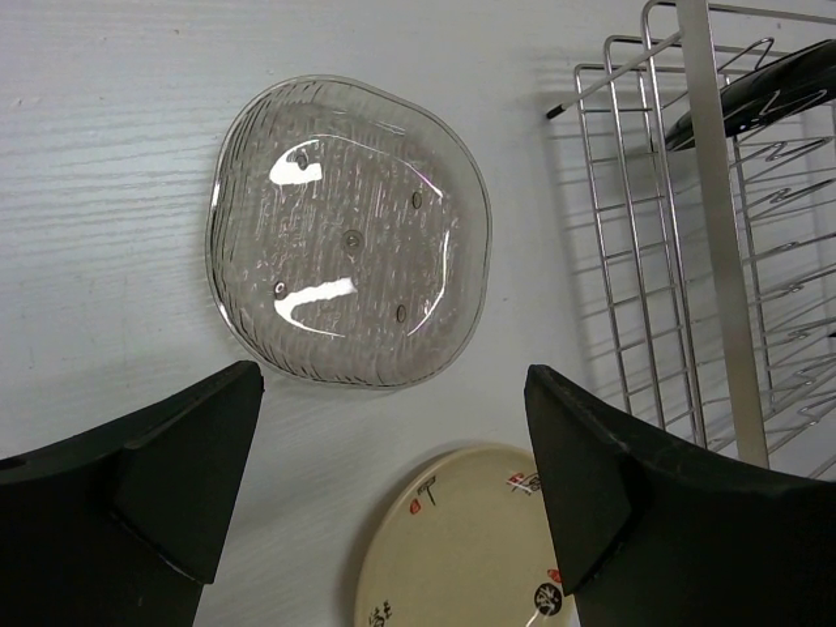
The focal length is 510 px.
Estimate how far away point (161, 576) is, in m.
0.09
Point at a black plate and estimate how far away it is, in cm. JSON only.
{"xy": [797, 84], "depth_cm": 29.7}
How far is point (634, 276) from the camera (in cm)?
37.1
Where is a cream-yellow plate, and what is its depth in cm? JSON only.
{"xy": [460, 555], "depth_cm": 28.7}
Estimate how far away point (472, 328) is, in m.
0.28
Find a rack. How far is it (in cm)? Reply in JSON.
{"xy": [715, 234], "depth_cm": 24.3}
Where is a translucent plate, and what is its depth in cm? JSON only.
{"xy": [349, 229], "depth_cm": 26.0}
